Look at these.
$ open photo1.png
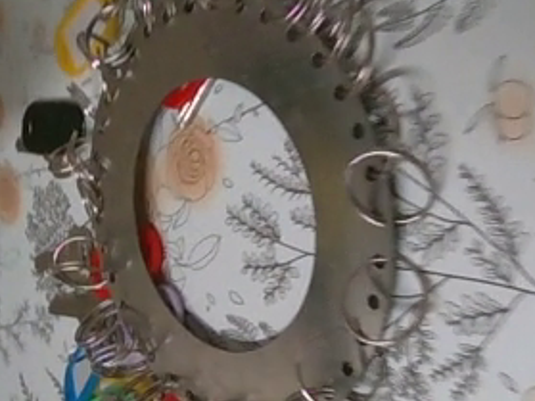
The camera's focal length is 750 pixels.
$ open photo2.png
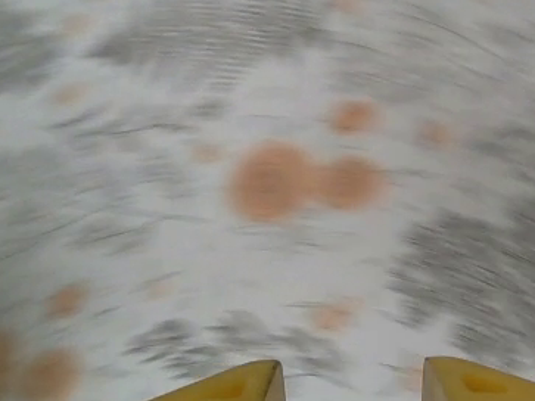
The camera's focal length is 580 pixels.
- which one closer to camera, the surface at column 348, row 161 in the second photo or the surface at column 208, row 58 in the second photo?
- The surface at column 348, row 161 in the second photo.
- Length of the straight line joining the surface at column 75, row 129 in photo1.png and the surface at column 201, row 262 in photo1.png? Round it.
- 0.09 m.
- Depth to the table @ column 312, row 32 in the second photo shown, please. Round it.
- 0.34 m.
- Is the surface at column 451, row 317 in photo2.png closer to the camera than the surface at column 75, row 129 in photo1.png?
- Yes.
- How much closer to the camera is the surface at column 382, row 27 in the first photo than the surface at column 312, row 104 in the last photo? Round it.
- 0.13 m.
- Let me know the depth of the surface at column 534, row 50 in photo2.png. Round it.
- 0.29 m.
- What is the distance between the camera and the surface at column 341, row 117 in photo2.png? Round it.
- 0.31 m.
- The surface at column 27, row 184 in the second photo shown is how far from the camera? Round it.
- 0.35 m.
